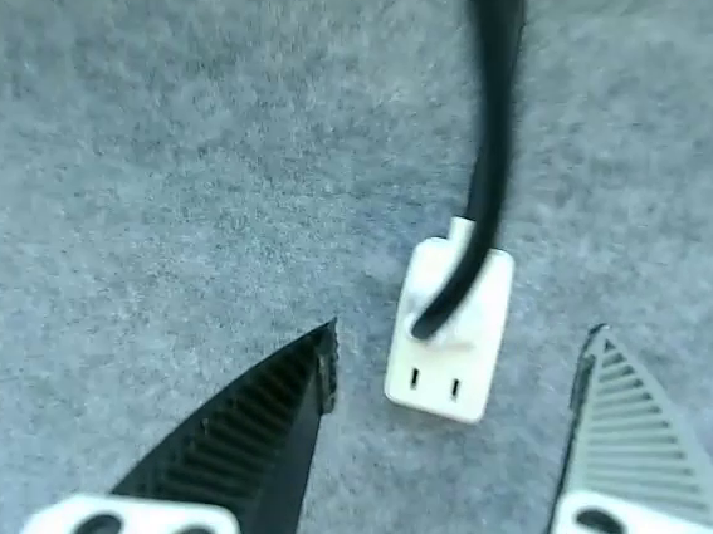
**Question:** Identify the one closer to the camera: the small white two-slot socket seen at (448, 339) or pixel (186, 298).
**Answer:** the small white two-slot socket seen at (448, 339)

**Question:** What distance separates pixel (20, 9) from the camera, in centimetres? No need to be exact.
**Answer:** about 24 cm

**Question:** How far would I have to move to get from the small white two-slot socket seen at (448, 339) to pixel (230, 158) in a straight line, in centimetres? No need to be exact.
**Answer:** about 11 cm

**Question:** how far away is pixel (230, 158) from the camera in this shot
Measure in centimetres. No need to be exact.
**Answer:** about 21 cm

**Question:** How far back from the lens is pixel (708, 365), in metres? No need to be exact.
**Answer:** about 0.16 m

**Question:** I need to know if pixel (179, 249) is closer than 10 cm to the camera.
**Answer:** no

